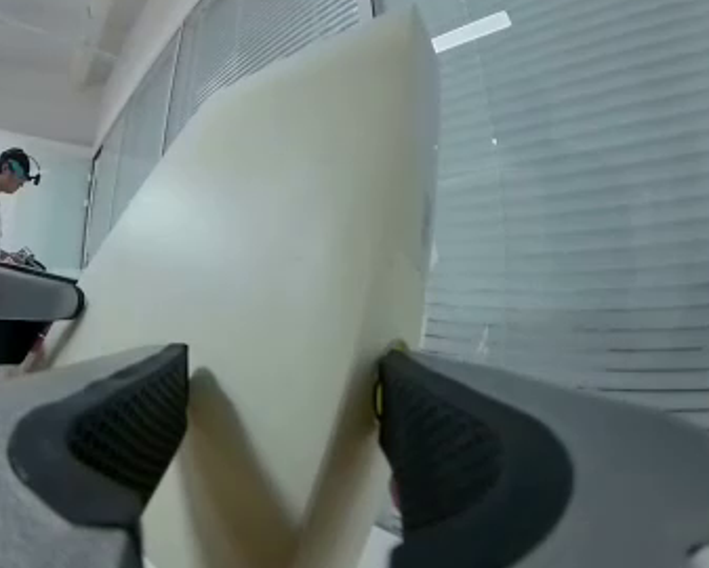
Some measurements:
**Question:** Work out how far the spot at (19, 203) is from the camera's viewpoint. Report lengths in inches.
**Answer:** 100.3 in, roughly.

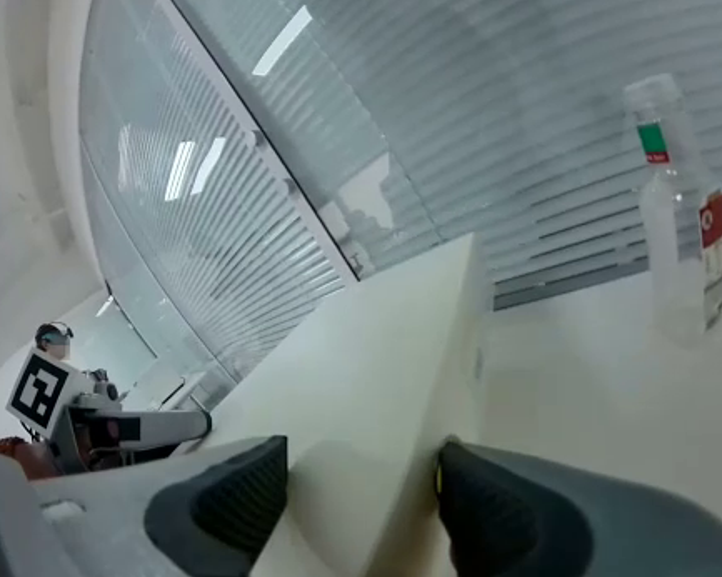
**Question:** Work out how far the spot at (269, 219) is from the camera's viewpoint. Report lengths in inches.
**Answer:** 20.7 in, roughly.

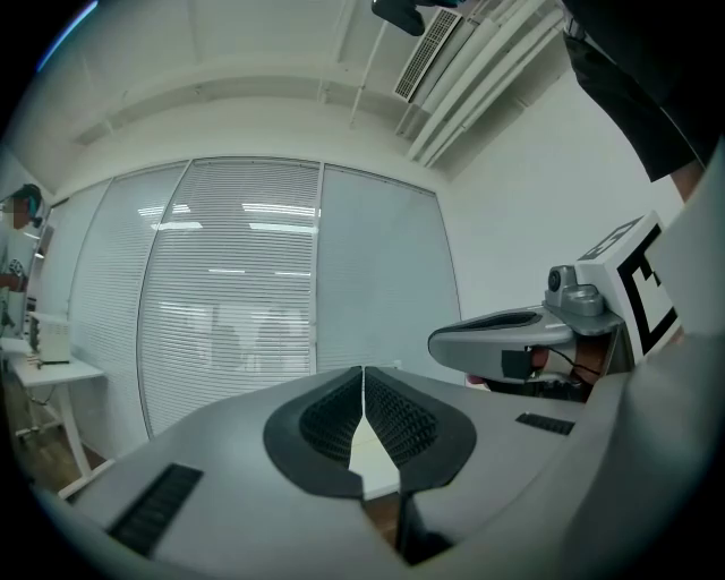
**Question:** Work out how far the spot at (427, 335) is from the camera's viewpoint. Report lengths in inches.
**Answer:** 44.8 in, roughly.

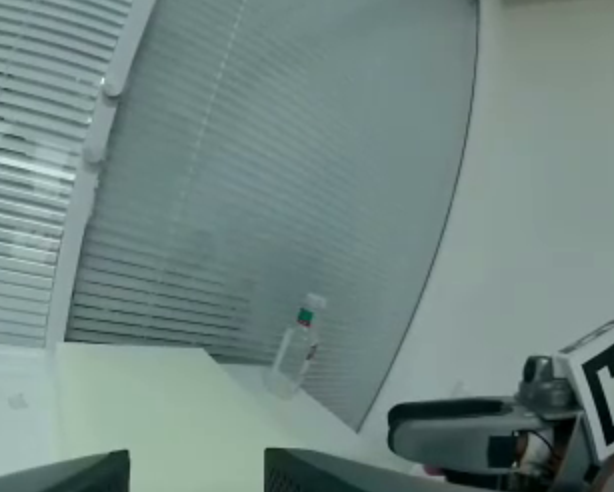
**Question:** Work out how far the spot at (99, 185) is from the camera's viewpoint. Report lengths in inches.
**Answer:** 16.4 in, roughly.

